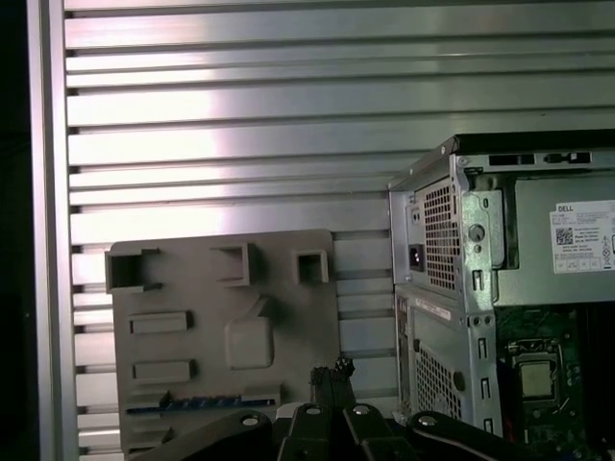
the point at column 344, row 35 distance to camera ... 39.0 centimeters
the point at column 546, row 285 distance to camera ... 22.6 centimeters
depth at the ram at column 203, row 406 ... 35.0 centimeters
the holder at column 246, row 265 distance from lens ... 33.5 centimeters
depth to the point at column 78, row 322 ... 37.5 centimeters
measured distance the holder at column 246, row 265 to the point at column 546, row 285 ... 22.5 centimeters
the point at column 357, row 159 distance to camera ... 38.7 centimeters
